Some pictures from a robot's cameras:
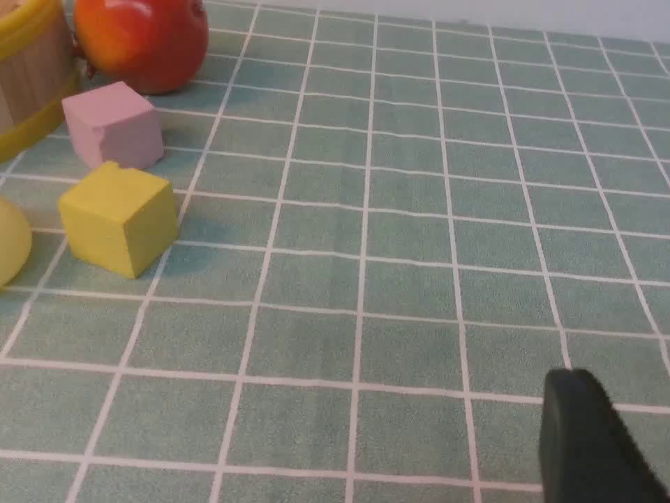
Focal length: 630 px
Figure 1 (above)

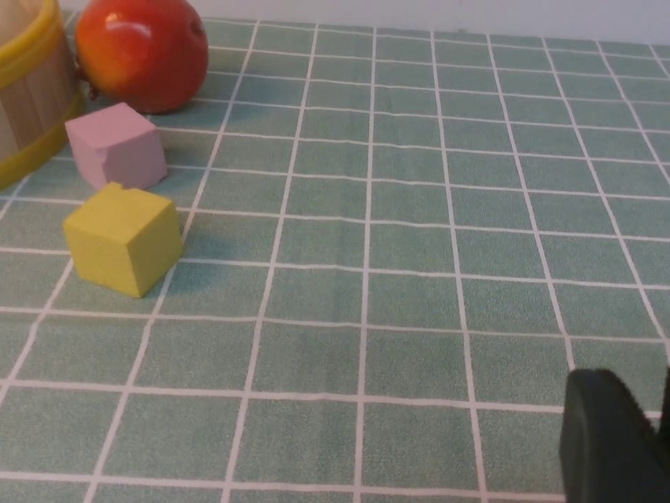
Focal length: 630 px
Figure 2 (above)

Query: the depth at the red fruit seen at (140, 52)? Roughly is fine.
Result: 0.38 meters
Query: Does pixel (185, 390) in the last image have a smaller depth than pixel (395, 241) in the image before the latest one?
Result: yes
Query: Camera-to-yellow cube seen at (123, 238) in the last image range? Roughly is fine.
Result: 0.29 meters
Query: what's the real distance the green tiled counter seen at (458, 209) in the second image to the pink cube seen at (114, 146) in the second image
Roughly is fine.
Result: 0.19 meters
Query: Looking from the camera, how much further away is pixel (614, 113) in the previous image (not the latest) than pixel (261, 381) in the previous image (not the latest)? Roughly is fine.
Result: 0.18 meters
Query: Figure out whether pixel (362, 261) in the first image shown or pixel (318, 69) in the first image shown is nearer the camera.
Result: pixel (362, 261) in the first image shown
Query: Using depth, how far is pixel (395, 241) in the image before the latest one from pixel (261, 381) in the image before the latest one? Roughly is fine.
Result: 0.11 meters
